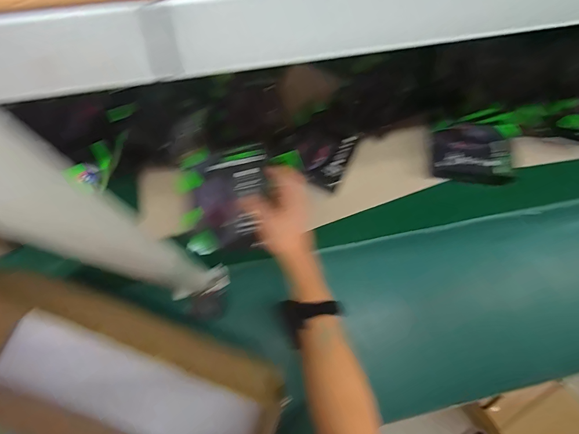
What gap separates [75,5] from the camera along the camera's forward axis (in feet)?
0.403

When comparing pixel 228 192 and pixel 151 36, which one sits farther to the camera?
pixel 228 192

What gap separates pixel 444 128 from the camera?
74.5 centimetres

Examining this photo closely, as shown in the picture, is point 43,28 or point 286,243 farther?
point 286,243

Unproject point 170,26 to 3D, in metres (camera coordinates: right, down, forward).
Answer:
(-0.050, -0.080, 0.138)

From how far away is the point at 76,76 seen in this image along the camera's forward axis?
154 mm

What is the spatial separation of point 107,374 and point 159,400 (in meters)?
0.115

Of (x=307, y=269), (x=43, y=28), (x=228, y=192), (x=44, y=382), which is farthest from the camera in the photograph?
(x=44, y=382)

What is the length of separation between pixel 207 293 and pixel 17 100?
0.541 m

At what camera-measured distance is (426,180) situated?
751mm

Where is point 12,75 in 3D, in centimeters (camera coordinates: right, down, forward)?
(-12.4, -6.4, 14.7)

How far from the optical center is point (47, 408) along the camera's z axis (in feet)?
1.987

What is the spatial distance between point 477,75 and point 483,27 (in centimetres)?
67.1

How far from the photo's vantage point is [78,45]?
0.139 meters

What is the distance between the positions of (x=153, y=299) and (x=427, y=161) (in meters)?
0.664

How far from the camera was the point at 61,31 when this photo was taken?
5.18 inches

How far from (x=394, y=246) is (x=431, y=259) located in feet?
0.272

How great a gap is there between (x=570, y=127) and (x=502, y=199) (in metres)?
0.206

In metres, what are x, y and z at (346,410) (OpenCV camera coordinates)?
(0.062, 0.210, 0.356)

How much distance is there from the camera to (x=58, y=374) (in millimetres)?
624

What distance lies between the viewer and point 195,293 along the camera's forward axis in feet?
2.154

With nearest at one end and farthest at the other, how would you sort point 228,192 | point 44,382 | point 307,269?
point 307,269 → point 228,192 → point 44,382
